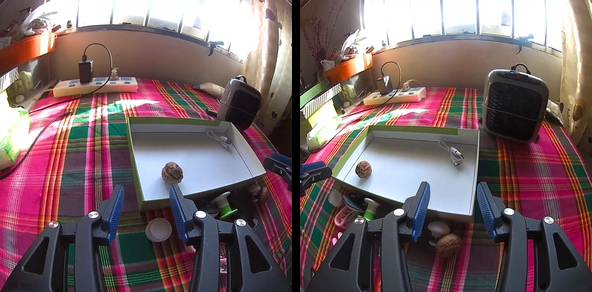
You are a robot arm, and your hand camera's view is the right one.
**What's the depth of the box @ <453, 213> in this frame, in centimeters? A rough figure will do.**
Approx. 13 cm.

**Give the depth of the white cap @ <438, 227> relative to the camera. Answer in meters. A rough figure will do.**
Approx. 0.13 m.

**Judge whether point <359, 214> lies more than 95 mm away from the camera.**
Yes.

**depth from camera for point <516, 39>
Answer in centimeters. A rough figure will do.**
Approx. 36 cm.

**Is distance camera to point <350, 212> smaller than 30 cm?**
Yes.

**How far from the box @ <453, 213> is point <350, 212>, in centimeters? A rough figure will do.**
Approx. 15 cm.

